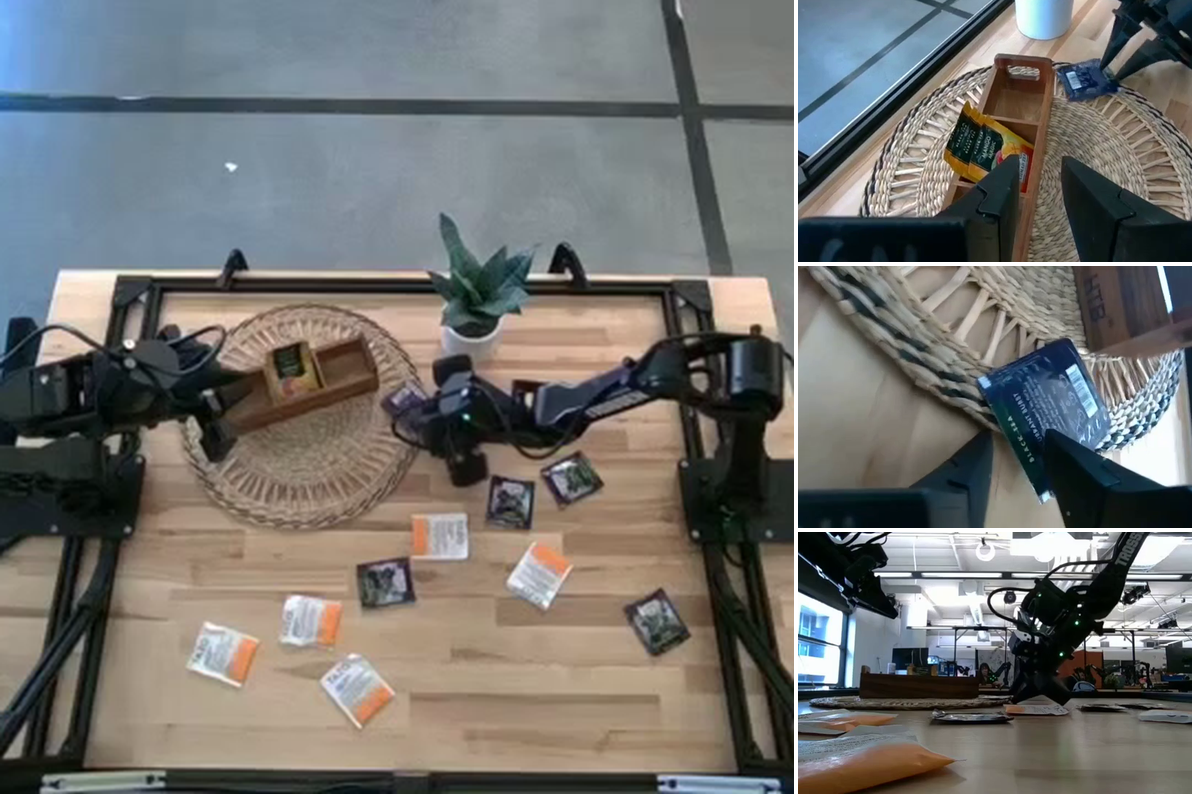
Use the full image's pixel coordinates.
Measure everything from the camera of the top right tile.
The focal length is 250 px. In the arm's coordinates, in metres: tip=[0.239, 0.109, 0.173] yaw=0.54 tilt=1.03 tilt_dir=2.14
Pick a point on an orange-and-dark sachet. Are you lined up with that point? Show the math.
Orange-and-dark sachet: pixel (975, 141)
Going straight down, the gripper lands at: (1042, 252)
Gap right in the picture ≈ -0.059 m
Gap up in the picture ≈ 0.081 m
Picture right, in the arm's axes = (cos(yaw), sin(yaw)) = (cos(0.54), sin(0.54)) = (0.858, 0.514)
Picture up, in the arm's axes = (-sin(yaw), cos(yaw)) = (-0.514, 0.858)
Move = gap right · picture right + gap up · picture up = -0.059 · (0.858, 0.514) + 0.081 · (-0.514, 0.858) = (-0.092, 0.039) m
Target = tip + move = (0.239, 0.109) + (-0.092, 0.039) = (0.147, 0.148) m
Length of the move = √((-0.092)² + 0.039²) = 0.100 m
Lined up (within 0.02 m)? 0.100 ≥ 0.02, so no
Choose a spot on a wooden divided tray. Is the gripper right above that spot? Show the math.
Wooden divided tray: pixel (1020, 99)
Going straight down, the gripper lands at: (1042, 252)
Gap right in the picture ≈ -0.020 m
Gap up in the picture ≈ 0.176 m
Picture right, in the arm's axes = (cos(yaw), sin(yaw)) = (cos(0.54), sin(0.54)) = (0.858, 0.514)
Picture up, in the arm's axes = (-sin(yaw), cos(yaw)) = (-0.514, 0.858)
Move = gap right · picture right + gap up · picture up = -0.020 · (0.858, 0.514) + 0.176 · (-0.514, 0.858) = (-0.108, 0.141) m
Target = tip + move = (0.239, 0.109) + (-0.108, 0.141) = (0.131, 0.250) m
Length of the move = √((-0.108)² + 0.141²) = 0.178 m
Lined up (within 0.02 m)? 0.178 ≥ 0.02, so no
